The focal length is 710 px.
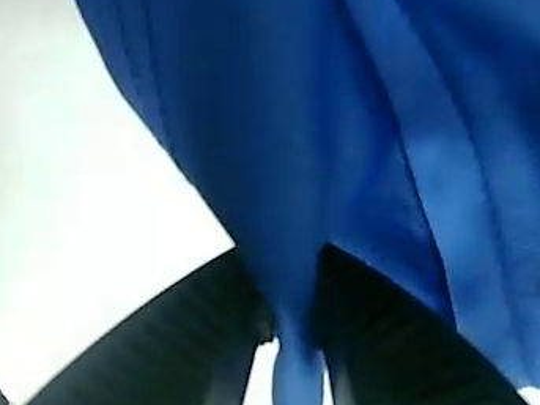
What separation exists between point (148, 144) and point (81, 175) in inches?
0.89

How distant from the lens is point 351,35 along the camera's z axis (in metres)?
0.136

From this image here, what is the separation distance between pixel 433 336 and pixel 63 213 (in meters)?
0.119

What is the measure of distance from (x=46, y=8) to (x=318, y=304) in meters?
0.089

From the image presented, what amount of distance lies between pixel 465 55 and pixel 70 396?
0.305ft

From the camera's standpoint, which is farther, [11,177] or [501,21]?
[11,177]

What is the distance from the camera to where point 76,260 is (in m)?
0.202

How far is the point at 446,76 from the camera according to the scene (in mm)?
139

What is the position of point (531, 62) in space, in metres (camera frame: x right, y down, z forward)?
(0.051, -0.027, 0.133)

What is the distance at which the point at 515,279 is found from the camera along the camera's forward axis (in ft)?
0.516

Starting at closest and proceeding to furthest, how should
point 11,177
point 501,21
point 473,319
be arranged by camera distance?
point 501,21
point 473,319
point 11,177

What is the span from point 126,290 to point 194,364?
108 millimetres

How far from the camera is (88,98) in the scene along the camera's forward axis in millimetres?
169

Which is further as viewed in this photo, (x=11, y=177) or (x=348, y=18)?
(x=11, y=177)

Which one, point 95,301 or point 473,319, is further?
point 95,301

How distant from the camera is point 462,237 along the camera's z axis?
15.4cm

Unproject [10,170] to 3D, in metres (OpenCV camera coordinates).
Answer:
(-0.066, -0.008, 0.189)

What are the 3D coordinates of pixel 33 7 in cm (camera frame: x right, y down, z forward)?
(-5.2, -4.3, 15.9)

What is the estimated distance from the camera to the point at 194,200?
0.179 metres

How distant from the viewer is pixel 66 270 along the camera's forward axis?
205 mm

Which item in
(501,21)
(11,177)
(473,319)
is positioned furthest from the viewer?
(11,177)

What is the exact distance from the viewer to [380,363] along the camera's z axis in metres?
0.100
